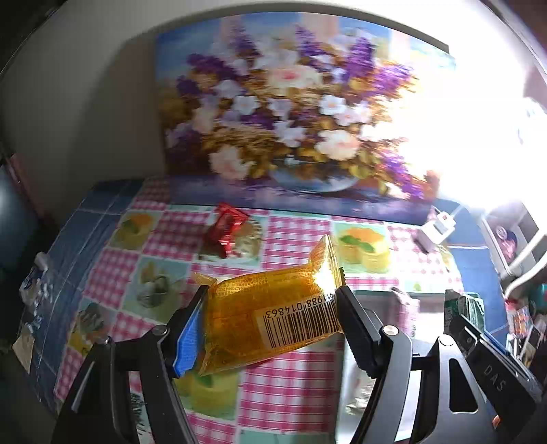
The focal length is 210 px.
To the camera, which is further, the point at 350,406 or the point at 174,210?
the point at 174,210

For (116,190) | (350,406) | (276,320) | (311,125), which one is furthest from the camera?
(116,190)

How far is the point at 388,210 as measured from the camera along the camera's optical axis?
392 mm

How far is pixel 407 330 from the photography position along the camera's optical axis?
0.224 metres

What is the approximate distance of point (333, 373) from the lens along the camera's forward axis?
0.769ft

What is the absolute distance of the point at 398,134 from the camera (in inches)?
11.86

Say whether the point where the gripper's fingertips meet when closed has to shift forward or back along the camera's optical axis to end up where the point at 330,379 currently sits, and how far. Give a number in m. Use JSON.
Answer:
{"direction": "forward", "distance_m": 0.098}

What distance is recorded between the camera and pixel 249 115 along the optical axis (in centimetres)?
32.7

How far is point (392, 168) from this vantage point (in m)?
0.341

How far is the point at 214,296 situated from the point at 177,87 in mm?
399

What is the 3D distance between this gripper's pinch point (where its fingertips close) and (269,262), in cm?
22.3

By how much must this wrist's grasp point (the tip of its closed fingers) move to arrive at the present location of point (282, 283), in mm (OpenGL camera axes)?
(5, 10, 24)

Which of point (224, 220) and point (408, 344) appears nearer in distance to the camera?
point (408, 344)

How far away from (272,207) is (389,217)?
255 millimetres

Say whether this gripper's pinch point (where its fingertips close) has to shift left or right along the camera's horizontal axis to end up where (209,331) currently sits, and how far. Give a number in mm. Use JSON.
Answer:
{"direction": "left", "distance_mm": 32}

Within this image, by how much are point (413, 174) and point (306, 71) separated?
27.9 centimetres

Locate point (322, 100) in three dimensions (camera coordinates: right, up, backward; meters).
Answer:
(0.083, 0.226, -0.295)

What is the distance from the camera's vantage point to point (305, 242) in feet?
1.245

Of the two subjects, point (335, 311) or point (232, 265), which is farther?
point (232, 265)

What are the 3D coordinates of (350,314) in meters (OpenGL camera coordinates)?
(0.035, -0.036, -0.086)

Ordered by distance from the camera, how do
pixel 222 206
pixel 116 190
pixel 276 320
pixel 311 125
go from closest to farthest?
1. pixel 276 320
2. pixel 311 125
3. pixel 222 206
4. pixel 116 190

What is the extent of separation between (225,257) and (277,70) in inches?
13.35

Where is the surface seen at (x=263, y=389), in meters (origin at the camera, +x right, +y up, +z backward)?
(-0.012, -0.207, -0.224)

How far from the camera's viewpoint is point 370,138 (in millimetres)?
318

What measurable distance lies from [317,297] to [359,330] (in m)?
0.031

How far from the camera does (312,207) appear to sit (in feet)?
1.368

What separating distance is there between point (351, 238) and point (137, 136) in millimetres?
609
